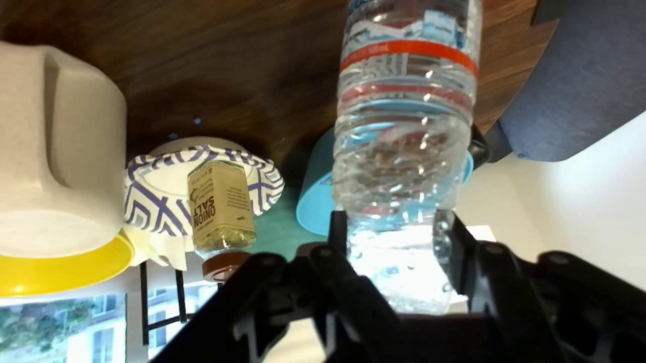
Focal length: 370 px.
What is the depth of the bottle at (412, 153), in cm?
16.0
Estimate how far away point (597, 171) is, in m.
1.099
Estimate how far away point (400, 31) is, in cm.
15.0
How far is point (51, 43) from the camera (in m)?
0.212
